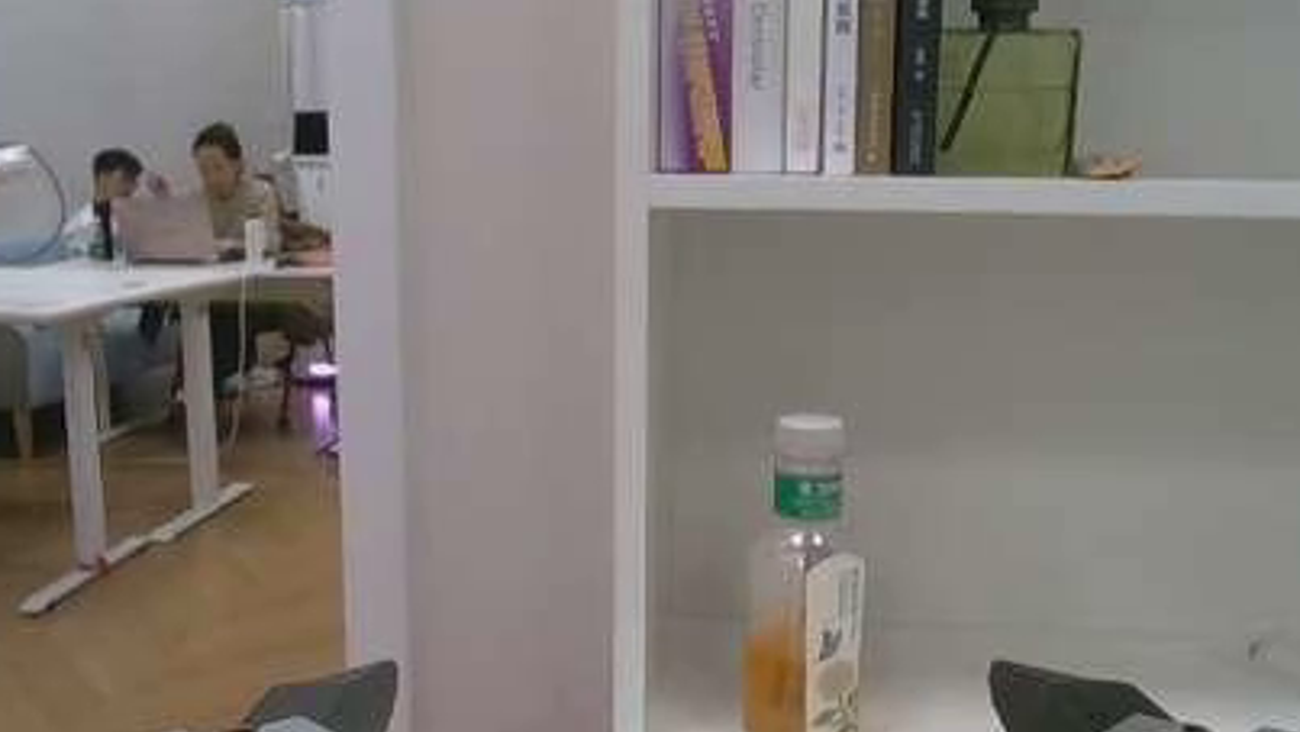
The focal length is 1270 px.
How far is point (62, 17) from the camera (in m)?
5.293
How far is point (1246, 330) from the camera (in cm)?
91.4
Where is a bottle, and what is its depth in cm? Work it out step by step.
Pixel: (801, 659)
Endpoints: (750, 585), (862, 591)
Apparent size = √((862 - 750)² + (591 - 585)²) = 112 px
Physical size ≈ 6.6 cm
Depth = focal length × physical size / apparent size = 1270 × 6.6 / 112 = 74.8 cm
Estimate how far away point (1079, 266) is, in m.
0.917
